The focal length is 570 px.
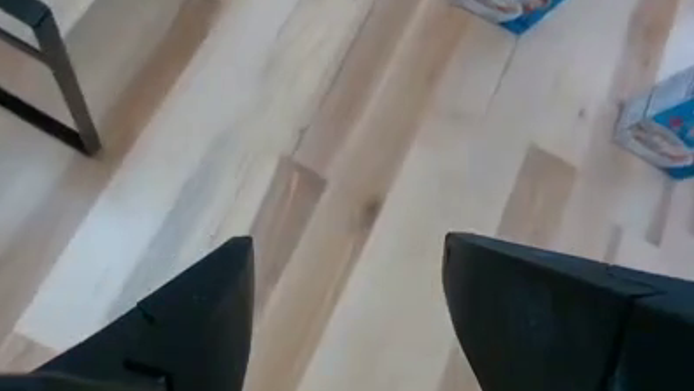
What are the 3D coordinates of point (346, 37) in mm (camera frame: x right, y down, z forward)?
(-2, -125, 445)

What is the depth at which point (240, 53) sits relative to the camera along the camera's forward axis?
41.5 centimetres

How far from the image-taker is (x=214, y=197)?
1.265ft

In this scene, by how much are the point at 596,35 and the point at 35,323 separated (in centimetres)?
50.4

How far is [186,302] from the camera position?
0.075m

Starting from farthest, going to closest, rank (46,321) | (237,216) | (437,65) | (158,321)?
(437,65)
(237,216)
(46,321)
(158,321)

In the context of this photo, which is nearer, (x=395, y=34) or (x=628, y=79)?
(x=395, y=34)

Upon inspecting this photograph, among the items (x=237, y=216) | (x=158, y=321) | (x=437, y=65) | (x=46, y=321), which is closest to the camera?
(x=158, y=321)

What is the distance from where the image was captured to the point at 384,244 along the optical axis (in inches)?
16.35

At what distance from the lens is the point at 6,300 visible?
0.332 metres

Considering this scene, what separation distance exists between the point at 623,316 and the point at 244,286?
0.052 metres

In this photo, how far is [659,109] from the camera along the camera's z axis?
0.450 metres

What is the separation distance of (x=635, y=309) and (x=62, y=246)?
35.6cm

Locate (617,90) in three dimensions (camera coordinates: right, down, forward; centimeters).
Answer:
(23.5, -9.3, 51.3)

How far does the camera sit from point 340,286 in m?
0.398

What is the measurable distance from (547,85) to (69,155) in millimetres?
383

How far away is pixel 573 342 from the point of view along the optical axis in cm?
7.1

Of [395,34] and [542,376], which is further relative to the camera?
[395,34]

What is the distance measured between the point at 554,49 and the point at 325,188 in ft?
0.812

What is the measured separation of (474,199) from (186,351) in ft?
1.310

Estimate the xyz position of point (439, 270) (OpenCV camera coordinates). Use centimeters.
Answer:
(6.5, 5.4, 42.3)

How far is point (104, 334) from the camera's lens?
6.6 cm

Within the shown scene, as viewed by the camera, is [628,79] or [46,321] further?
[628,79]
